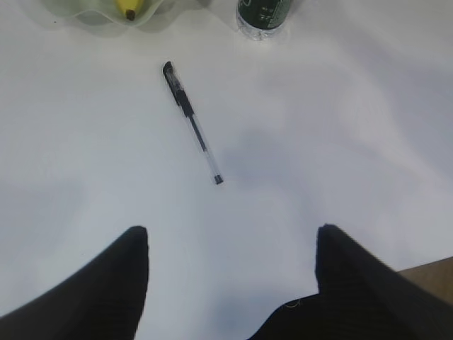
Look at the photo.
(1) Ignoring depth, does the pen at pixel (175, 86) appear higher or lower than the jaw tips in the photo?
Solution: higher
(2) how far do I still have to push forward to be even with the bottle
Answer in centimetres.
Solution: 31.1 cm
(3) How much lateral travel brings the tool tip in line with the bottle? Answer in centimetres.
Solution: right 3.4 cm
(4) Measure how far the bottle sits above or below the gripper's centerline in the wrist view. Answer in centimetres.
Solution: up 7.9 cm
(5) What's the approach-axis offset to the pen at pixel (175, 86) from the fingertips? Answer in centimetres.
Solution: 29.2 cm
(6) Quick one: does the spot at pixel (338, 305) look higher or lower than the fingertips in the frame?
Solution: lower
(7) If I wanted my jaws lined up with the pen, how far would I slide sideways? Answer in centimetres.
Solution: left 6.2 cm
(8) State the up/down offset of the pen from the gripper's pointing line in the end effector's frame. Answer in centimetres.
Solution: up 0.8 cm
